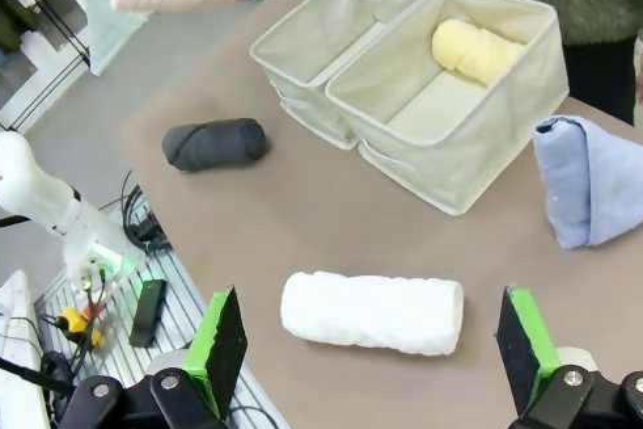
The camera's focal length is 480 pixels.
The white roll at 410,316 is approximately 8.2 cm in width.
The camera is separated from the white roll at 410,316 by 47.4 cm.
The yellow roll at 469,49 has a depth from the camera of 68.2 cm.
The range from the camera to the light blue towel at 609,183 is 44.7 cm.
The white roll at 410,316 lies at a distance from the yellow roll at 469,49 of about 40.7 cm.
